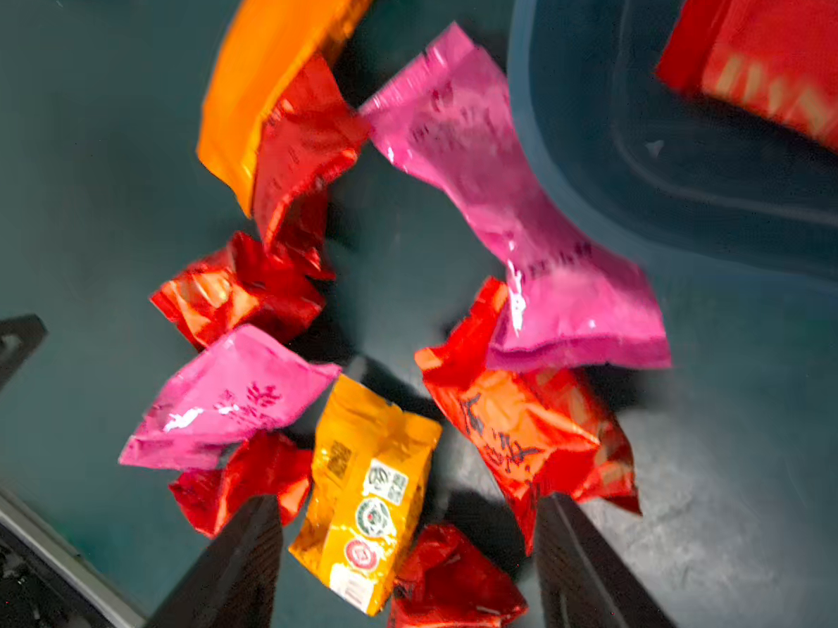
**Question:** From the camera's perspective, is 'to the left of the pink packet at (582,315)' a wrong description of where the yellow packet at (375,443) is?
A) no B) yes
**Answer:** A

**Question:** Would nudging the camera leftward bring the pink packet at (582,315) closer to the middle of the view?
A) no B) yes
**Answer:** A

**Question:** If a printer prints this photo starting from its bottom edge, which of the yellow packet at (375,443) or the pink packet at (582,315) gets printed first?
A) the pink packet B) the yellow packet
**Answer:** B

